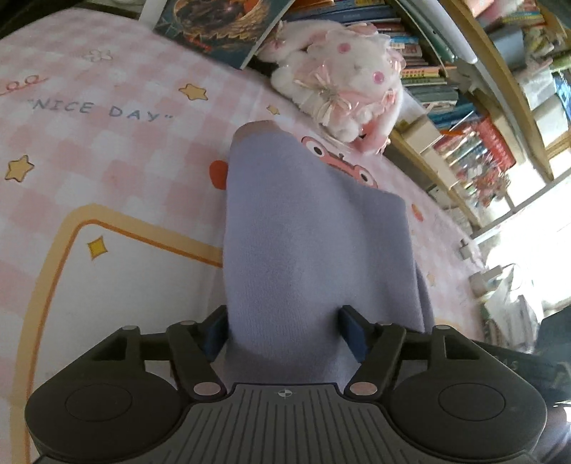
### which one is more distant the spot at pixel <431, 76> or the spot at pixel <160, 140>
The spot at pixel <431, 76>.

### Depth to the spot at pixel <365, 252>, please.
~18.8 cm.

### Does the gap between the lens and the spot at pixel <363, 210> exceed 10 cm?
Yep.

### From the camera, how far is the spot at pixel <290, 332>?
~11.8 cm.

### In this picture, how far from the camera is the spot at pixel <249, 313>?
~11.9 cm.

